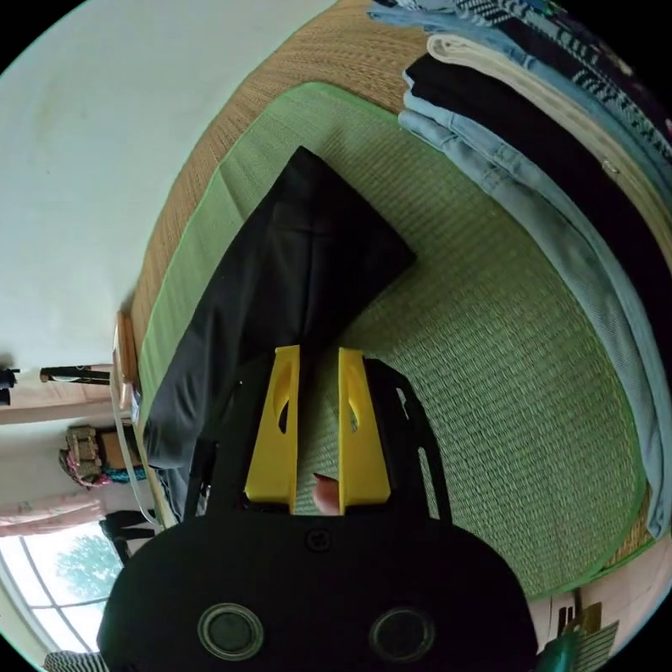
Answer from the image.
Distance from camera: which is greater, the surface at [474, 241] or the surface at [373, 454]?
The surface at [474, 241]

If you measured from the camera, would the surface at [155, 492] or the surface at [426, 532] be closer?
The surface at [426, 532]

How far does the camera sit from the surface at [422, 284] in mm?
160 mm

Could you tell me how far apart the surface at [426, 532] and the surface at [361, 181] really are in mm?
230 mm

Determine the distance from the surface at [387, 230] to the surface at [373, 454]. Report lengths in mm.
156 mm

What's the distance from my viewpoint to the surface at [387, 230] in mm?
169 mm

